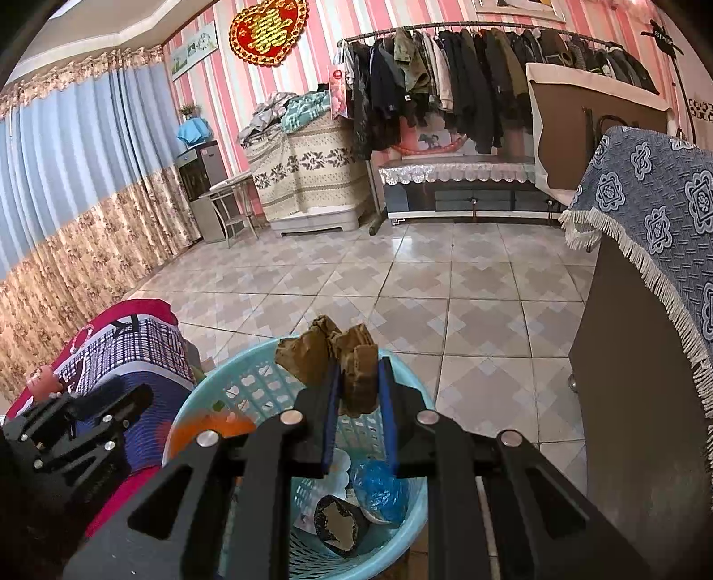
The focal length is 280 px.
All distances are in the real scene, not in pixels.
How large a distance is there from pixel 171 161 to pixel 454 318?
301.2 centimetres

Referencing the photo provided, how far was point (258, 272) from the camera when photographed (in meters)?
1.67

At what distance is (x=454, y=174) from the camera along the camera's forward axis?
1.51 metres

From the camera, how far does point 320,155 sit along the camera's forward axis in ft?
5.34

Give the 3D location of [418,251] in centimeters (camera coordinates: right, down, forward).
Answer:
(33.4, -20.8, 146.1)

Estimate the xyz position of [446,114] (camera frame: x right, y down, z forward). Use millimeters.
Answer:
(601, -1177, 1513)

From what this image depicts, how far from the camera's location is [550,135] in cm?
93.5

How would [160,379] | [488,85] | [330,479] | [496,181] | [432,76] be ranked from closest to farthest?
[160,379]
[330,479]
[488,85]
[432,76]
[496,181]

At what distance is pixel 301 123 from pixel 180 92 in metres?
2.00

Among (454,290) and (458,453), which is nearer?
(458,453)

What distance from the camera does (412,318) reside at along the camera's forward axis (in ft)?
3.36

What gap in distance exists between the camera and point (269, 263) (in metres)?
1.75

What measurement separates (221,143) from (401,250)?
218.9 cm

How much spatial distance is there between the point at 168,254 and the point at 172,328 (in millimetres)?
2543

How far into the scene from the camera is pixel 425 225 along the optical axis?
1.73 meters

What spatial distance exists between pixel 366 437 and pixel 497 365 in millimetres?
590

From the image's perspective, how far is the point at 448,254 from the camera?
1382 millimetres

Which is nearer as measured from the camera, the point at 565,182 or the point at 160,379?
the point at 160,379

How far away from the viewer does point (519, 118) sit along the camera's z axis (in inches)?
51.96

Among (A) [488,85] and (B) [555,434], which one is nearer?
(B) [555,434]

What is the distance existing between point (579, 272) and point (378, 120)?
1376 millimetres

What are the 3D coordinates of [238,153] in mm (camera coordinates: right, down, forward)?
(-1150, -1331, 2288)

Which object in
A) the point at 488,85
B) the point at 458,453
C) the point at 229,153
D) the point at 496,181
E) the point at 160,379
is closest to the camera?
the point at 458,453
